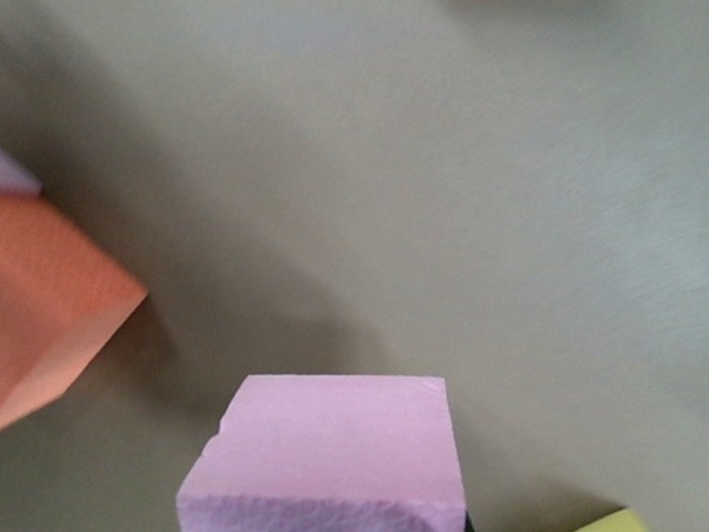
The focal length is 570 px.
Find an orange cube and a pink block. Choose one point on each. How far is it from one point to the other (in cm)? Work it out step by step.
Orange cube: pixel (12, 301), depth ≈ 17.7 cm
Pink block: pixel (321, 509), depth ≈ 11.3 cm
Offset in the image plane ≈ 11.2 cm
Depth offset = 17.7 - 11.3 = 6.4 cm
Distance = √(offset in the image plane² + depth offset²) = √(11.2² + 6.4²) = 12.9 cm
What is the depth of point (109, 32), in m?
0.215
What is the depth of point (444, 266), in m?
0.225
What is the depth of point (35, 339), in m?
0.180
